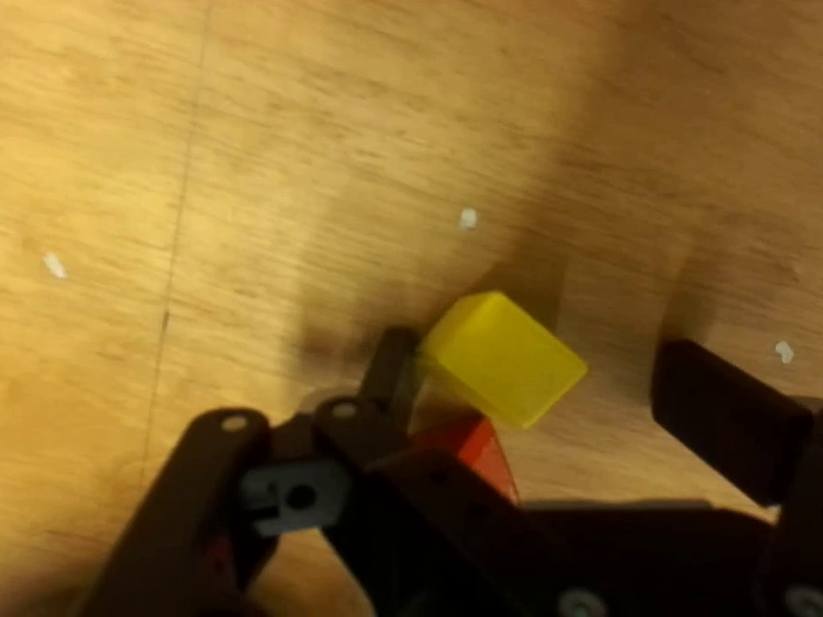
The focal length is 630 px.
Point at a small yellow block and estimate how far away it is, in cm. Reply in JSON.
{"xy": [497, 359], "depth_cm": 13.5}
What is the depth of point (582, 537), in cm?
8.7
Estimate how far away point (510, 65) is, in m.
0.133
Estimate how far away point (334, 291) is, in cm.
15.4
